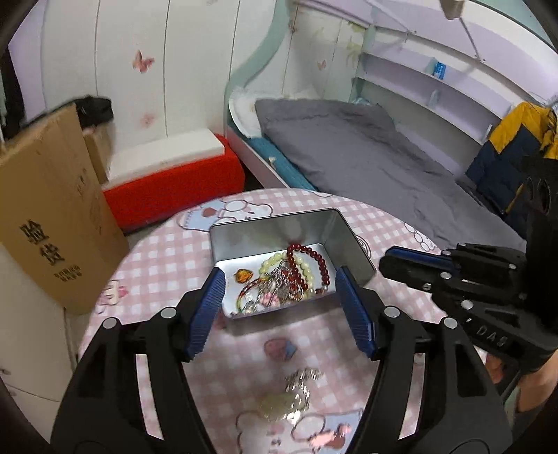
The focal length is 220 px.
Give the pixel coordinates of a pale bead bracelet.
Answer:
(270,262)

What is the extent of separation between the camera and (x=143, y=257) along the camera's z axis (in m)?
0.229

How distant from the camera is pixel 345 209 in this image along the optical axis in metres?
0.349

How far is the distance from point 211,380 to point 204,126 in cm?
135.8

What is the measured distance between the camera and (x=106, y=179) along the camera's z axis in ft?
2.497

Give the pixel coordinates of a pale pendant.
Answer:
[286,401]

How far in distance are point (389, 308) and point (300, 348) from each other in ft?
0.493

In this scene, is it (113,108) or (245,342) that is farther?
(113,108)

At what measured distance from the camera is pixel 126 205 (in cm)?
86.9

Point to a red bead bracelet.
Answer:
(310, 258)

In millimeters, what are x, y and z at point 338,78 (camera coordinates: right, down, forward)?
(465, -1106, 1459)

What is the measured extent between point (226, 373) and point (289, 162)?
877 millimetres

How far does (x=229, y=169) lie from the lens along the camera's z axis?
1.129 meters

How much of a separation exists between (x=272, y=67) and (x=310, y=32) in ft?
1.293

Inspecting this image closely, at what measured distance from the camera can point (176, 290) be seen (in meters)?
0.210

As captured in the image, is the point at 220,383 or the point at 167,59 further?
the point at 167,59

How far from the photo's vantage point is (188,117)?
1120mm

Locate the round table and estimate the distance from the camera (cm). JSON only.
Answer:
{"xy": [157, 258], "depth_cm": 23.3}

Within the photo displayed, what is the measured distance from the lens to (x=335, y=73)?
1.413 m

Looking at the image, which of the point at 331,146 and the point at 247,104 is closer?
the point at 331,146

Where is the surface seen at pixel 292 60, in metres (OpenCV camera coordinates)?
(0.078, -1.041, 1.185)

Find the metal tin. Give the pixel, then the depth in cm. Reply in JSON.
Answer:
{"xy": [279, 223], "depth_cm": 22.8}

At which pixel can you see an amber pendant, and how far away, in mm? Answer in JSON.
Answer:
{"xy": [243, 275], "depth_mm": 231}
